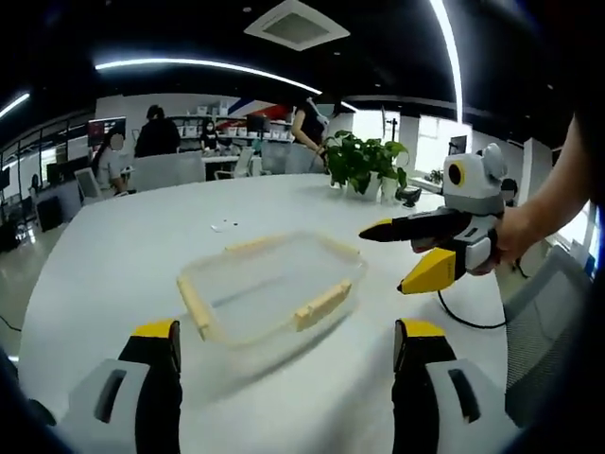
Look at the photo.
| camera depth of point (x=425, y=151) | 453 centimetres |
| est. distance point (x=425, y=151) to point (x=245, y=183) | 569 centimetres |
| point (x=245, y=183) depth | 93 centimetres |
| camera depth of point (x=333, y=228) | 48 centimetres |
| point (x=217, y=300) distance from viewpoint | 23 centimetres |
